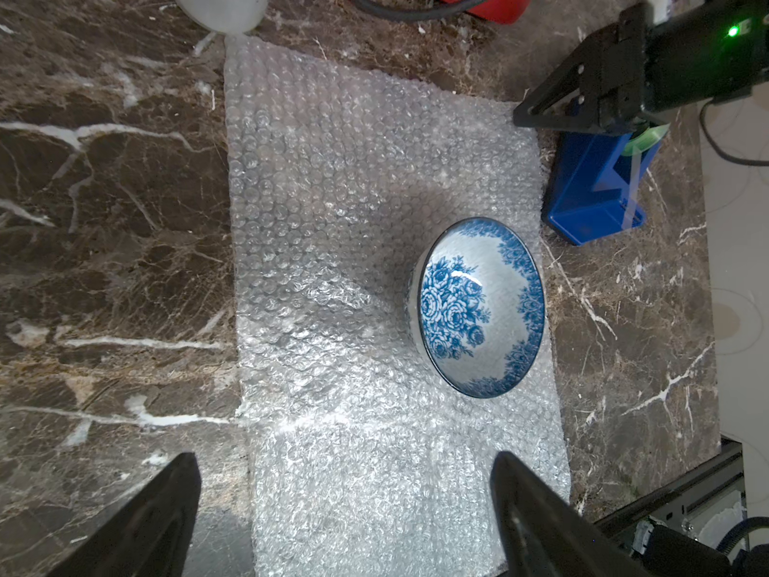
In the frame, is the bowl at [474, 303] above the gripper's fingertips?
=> yes
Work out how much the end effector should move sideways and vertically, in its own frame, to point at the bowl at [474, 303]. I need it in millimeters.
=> 110 millimeters right, 45 millimeters down
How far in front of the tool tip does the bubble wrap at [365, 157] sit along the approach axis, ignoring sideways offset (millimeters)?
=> about 209 millimeters
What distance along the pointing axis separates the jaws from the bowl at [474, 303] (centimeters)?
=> about 17.4 centimeters
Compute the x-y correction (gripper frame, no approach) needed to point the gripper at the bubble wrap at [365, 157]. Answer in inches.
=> 0.7 inches right, 2.3 inches up
